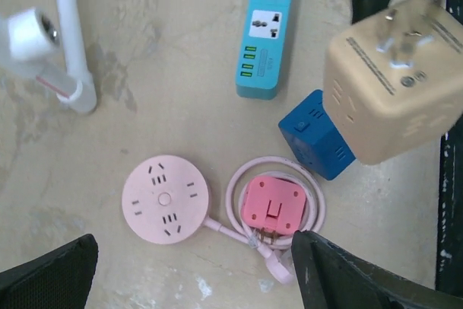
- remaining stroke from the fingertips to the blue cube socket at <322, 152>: 149 mm.
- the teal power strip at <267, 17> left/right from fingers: Right 67 mm.
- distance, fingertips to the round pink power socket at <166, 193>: 224 mm.
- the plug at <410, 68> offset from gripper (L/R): Right 94 mm.
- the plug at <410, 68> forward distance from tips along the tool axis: 53 mm.
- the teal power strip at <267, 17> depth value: 377 mm.
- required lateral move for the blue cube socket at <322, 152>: Right.
